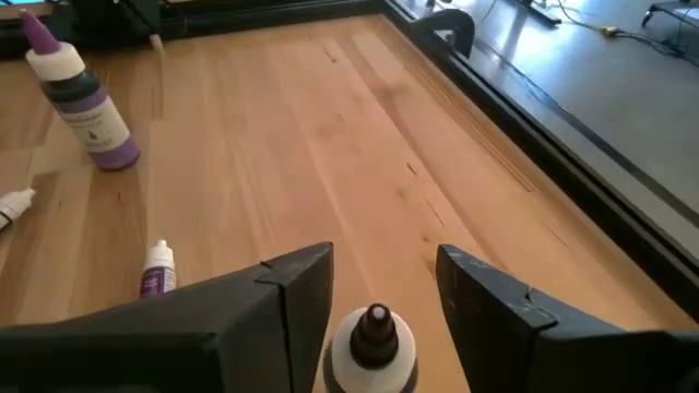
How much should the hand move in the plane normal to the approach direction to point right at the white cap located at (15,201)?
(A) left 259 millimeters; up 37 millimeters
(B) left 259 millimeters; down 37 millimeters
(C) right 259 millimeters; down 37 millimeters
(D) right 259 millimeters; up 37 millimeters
B
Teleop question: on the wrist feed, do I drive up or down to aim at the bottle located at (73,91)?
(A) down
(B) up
B
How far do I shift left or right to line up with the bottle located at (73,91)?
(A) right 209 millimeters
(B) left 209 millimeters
B
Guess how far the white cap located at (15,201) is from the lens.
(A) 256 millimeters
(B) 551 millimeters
A
